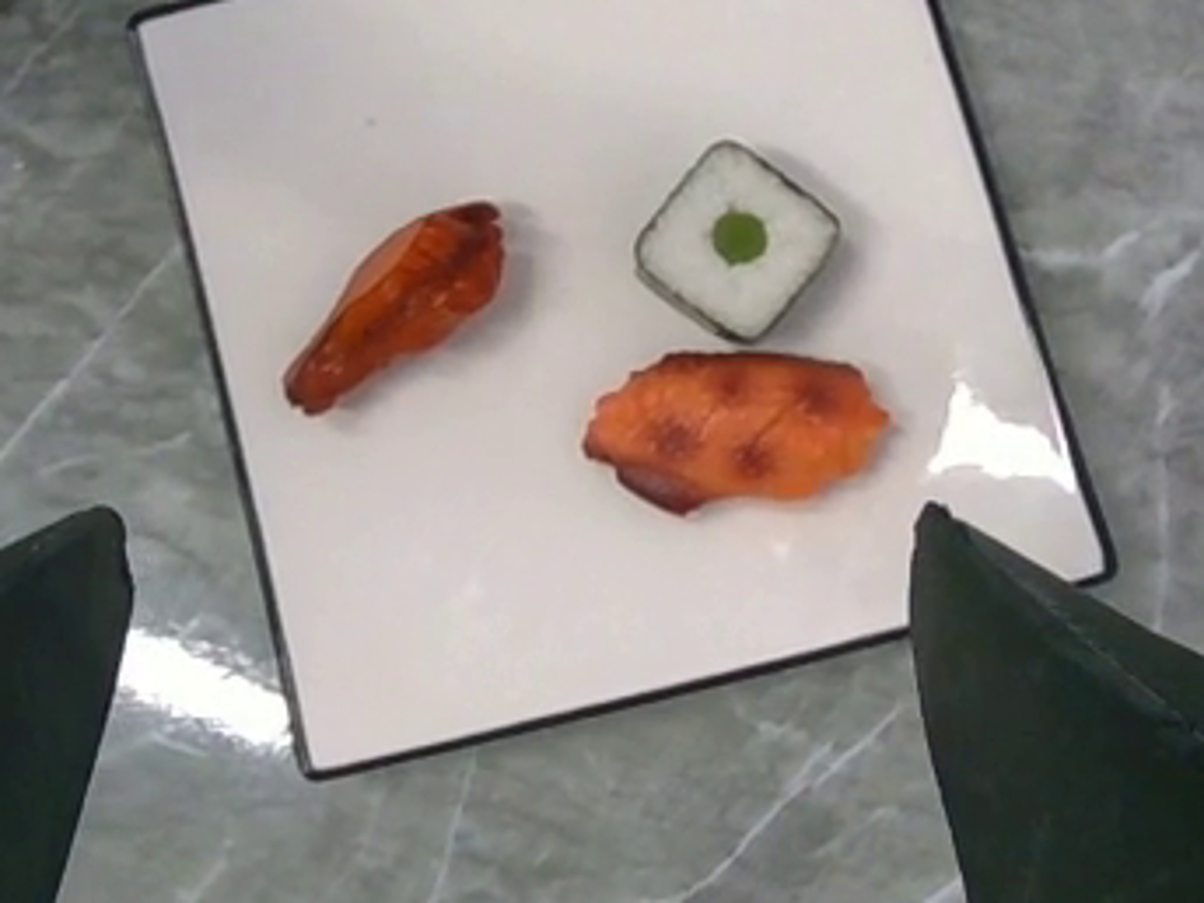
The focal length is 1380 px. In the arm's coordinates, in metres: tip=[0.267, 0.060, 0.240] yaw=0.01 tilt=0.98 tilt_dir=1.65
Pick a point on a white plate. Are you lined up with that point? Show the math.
White plate: at (544, 64)
Spot straight below the gripper: (644, 525)
Offset right in the picture ~ -0.027 m
Offset up in the picture ~ 0.126 m
Picture right, in the arm's axes = (cos(yaw), sin(yaw)) = (cos(0.01), sin(0.01)) = (1.000, 0.010)
Picture up, in the arm's axes = (-sin(yaw), cos(yaw)) = (-0.010, 1.000)
Move = offset right * picture right + offset up * picture up = -0.027 * (1.000, 0.010) + 0.126 * (-0.010, 1.000) = (-0.028, 0.126) m
Goal = tip + move = (0.267, 0.060) + (-0.028, 0.126) = (0.239, 0.186) m
Length of the move = sqrt((-0.028)**2 + 0.126**2) = 0.129 m
Lined up (within 0.02 m)? 0.129 >= 0.02, so no
